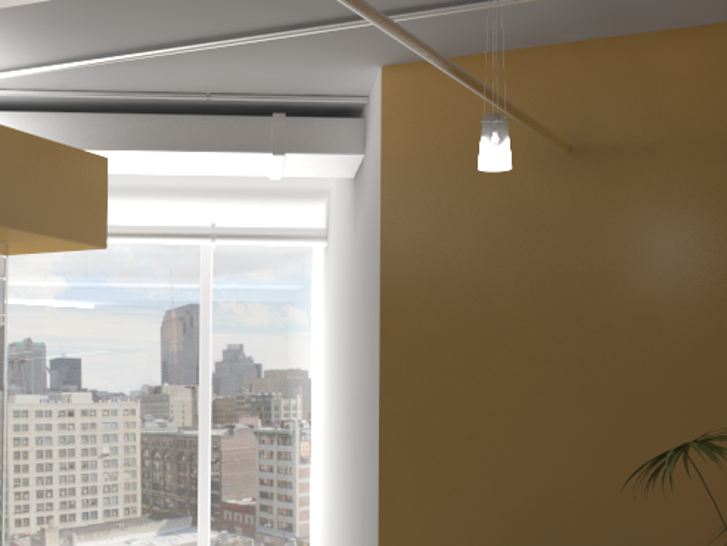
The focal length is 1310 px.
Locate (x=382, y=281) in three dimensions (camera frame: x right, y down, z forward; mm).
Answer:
(133, 62, 9296)

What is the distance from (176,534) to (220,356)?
7.93 feet

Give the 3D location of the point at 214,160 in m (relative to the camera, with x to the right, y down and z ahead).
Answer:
(-1.22, -0.92, 10.78)

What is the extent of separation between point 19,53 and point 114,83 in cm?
94

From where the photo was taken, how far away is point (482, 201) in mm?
9053

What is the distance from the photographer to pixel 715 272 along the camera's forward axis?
329 inches

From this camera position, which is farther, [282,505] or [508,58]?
[282,505]

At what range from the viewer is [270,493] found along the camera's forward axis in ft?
55.9

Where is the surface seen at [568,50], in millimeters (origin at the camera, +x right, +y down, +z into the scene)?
(1352, -1459, 8922)

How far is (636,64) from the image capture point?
8.72 m

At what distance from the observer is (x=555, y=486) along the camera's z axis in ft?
28.3

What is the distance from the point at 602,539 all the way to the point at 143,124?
15.8 ft

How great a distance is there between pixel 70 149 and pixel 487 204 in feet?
10.1

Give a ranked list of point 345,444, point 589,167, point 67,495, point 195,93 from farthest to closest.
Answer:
point 67,495 → point 345,444 → point 195,93 → point 589,167

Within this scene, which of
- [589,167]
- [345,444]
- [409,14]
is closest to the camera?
[409,14]

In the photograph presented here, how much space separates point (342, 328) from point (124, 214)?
4695 millimetres

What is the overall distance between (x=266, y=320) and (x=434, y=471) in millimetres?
8504

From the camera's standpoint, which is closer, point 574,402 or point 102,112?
point 574,402

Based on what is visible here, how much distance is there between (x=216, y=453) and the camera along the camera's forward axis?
1701 cm

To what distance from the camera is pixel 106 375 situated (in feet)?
55.7

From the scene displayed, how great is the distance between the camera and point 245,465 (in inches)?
670

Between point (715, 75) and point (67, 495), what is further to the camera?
point (67, 495)

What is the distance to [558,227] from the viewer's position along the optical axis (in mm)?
8816
